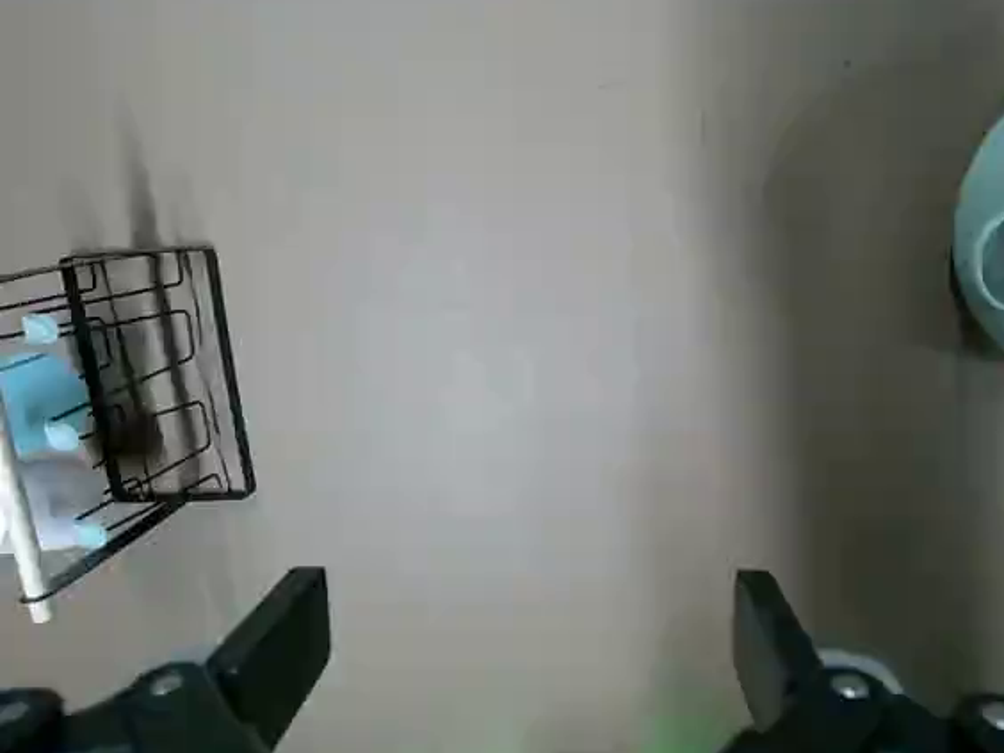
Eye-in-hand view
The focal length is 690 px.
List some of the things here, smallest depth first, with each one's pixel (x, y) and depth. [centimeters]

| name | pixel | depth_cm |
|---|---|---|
| white stick | [15, 508] | 44.3 |
| black wire rack | [146, 333] | 60.4 |

